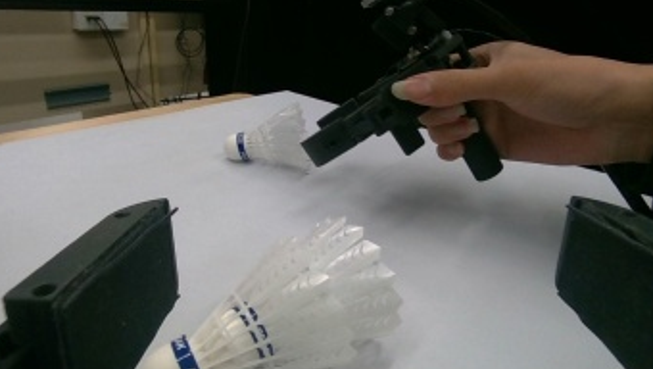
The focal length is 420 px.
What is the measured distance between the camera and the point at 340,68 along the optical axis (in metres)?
1.396

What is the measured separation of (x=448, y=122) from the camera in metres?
0.304

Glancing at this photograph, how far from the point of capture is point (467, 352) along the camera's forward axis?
207mm

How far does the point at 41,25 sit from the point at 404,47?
137.8cm

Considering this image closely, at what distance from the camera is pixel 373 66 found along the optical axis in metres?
1.296

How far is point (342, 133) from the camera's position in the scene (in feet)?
1.009

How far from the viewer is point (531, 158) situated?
0.311 m

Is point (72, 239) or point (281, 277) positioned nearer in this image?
point (281, 277)

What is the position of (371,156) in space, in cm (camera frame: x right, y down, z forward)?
(4.8, -2.9, 44.2)

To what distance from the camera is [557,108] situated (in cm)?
26.3

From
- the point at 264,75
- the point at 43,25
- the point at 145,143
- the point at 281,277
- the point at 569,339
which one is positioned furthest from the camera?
the point at 264,75

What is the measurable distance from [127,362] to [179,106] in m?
0.581

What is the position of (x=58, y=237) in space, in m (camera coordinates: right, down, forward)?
(-0.173, 0.034, 0.265)

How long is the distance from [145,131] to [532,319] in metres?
0.409

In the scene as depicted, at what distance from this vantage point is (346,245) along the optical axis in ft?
0.589

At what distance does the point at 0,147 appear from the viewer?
0.379 metres

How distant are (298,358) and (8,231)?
0.224 m

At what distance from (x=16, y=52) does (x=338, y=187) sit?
133.5cm

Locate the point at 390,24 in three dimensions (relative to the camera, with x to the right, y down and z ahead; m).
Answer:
(0.045, -0.113, 0.295)

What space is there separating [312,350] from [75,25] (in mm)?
1519

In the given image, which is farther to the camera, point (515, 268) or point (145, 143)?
point (145, 143)

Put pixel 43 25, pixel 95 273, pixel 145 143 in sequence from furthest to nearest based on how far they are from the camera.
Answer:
pixel 43 25 > pixel 145 143 > pixel 95 273

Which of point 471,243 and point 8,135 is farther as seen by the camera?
point 8,135
